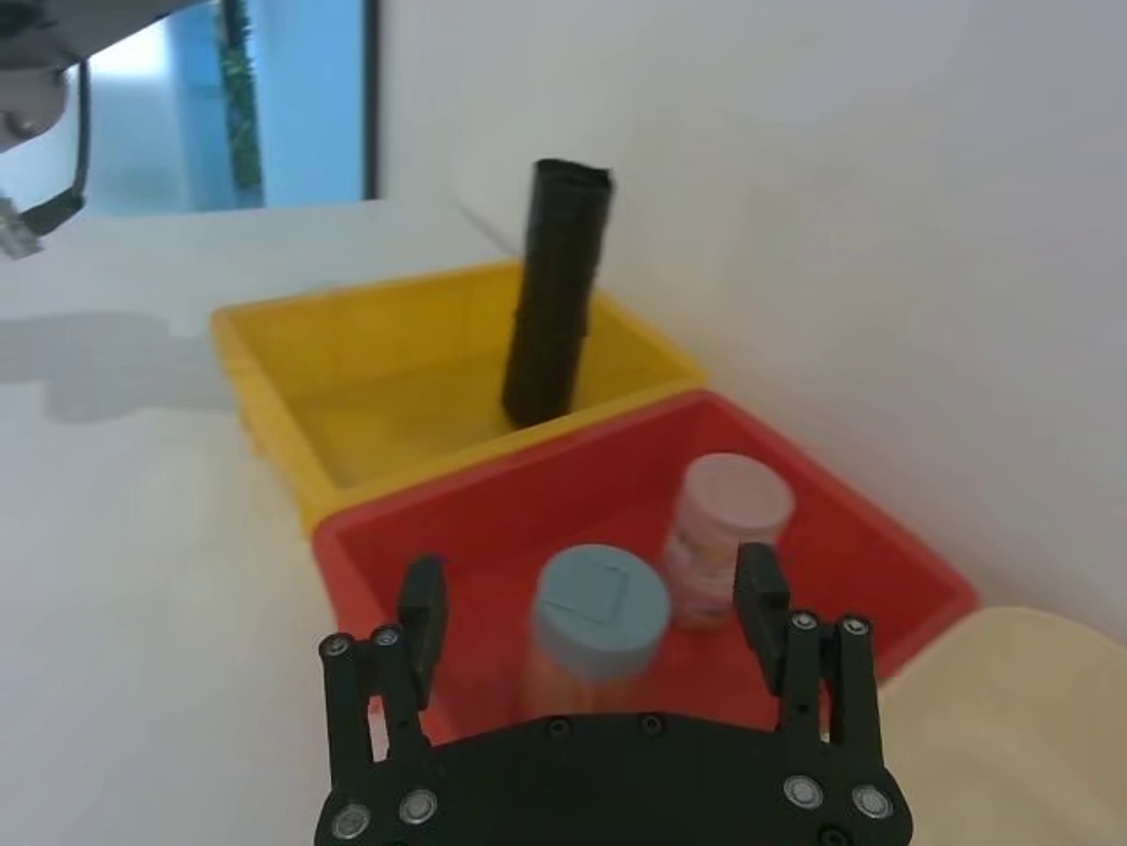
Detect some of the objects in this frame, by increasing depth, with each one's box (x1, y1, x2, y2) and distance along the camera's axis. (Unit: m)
- bottle with pink lid: [662, 453, 794, 629]; 0.302 m
- beige plastic bowl: [882, 608, 1127, 846]; 0.310 m
- red plastic bin: [313, 391, 977, 742]; 0.333 m
- black cylinder: [502, 159, 613, 427]; 0.346 m
- yellow plastic bin: [211, 263, 706, 532]; 0.443 m

